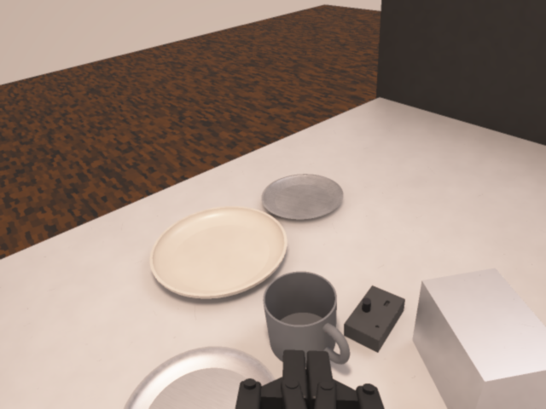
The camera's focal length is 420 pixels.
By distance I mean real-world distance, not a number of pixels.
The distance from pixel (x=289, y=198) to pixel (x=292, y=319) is 26.4 cm.
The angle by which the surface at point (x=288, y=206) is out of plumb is 90 deg.
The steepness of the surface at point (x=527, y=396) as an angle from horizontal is 90 deg.
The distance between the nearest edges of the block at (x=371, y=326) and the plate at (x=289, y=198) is 17.2 cm.
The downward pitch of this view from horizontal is 34 deg.
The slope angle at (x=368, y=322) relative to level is 0 deg.
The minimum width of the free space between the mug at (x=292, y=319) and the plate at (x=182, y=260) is 5.2 cm.
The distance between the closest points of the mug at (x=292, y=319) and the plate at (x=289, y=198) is 18.0 cm.
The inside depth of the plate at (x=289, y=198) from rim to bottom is 0.8 cm.
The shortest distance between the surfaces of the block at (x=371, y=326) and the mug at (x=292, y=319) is 0.9 cm.
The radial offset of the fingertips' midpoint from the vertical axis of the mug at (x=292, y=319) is 21.0 cm.
